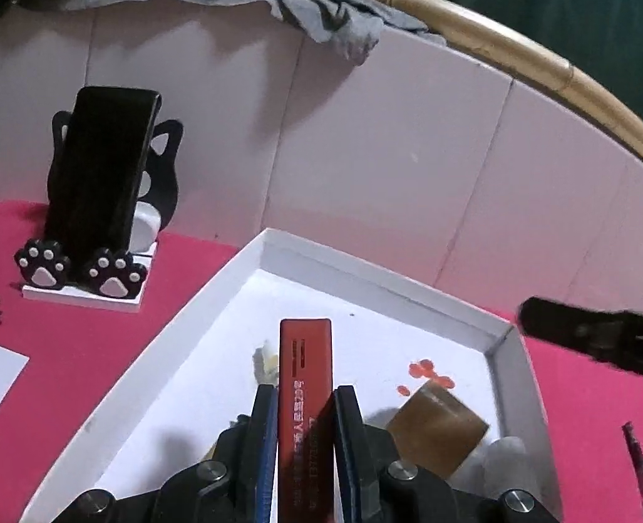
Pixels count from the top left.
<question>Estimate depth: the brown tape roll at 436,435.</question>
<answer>18.4 centimetres</answer>
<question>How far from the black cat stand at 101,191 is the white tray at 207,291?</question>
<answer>11.6 centimetres</answer>
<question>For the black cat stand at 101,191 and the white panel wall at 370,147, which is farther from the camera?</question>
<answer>the white panel wall</answer>
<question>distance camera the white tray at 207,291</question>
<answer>24.4 centimetres</answer>
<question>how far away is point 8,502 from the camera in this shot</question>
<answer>11.1 centimetres</answer>
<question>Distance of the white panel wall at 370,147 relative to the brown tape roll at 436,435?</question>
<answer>24.7 centimetres</answer>
